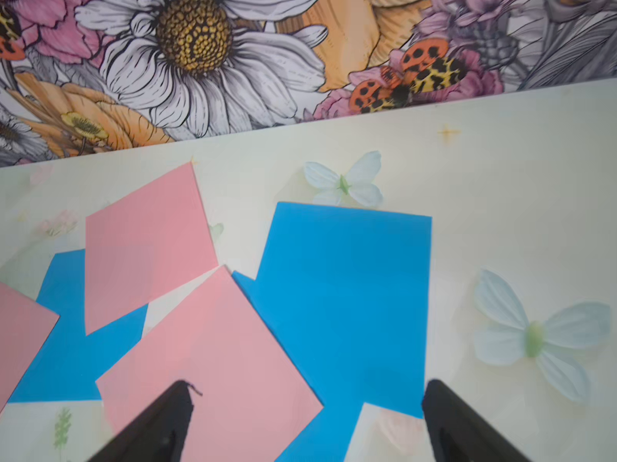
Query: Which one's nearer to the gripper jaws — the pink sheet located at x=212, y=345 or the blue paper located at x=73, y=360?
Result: pink sheet
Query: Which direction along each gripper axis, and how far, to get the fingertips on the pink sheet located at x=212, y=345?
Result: 0.112 m to the left; 0.146 m down; 0.152 m forward
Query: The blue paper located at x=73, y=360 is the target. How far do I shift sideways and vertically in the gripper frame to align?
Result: 0.298 m to the left; 0.183 m down
